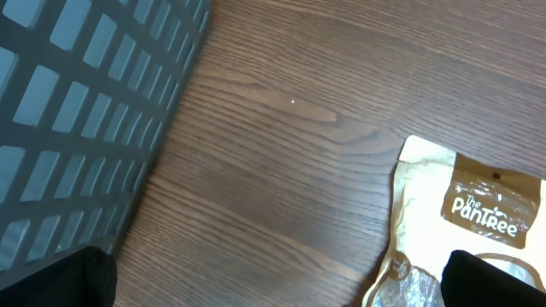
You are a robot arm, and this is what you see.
Tell me which of the snack pouch at 489,220 and the grey basket at 52,106 is more distant from the lens.

I think the snack pouch.

For this image, determine the depth of pixel 141,33.

Close to 20.8 cm.

Is pixel 472,273 in excess of 17 cm from the lens? Yes or no?

no

depth of pixel 339,202

Around 30.9 cm.

How far does the camera sit from pixel 29,226?

That's 17.0 cm.

Let me check the distance from the snack pouch at 489,220 to the grey basket at 52,106.

My estimate is 31.1 cm.

Depth reading at pixel 105,202?

Around 24.3 cm.

